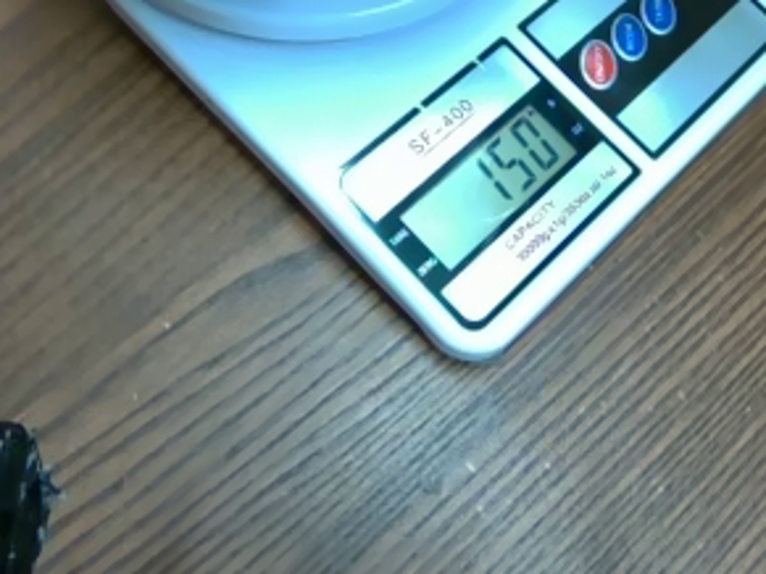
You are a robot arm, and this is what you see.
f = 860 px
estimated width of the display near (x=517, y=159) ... 2.0 centimetres.
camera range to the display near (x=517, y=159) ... 23.6 centimetres.
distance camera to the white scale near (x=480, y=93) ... 24.1 centimetres.
